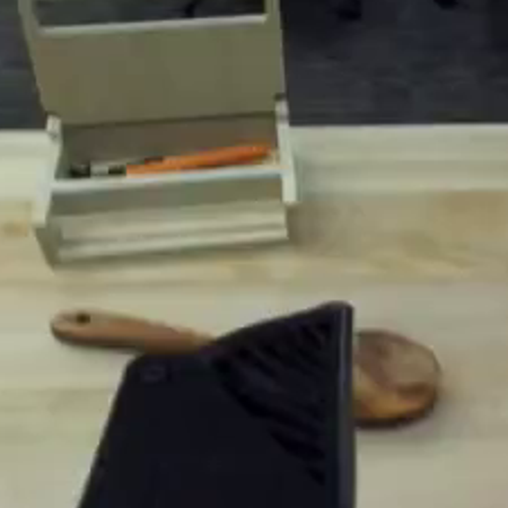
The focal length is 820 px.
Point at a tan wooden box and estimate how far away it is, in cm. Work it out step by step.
Location: (159, 86)
Edge pixels: (48, 122), (284, 106)
Span in pixels = √((284 - 48)² + (122 - 106)²) = 237 px
Real span ≈ 18.4 cm
Depth = focal length · real span / span in pixels = 820 · 18.4 / 237 = 63.7 cm
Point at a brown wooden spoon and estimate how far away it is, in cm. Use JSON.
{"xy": [393, 362], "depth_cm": 49.3}
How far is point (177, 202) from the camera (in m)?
0.61
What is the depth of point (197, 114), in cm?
66.4
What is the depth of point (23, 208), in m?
0.63
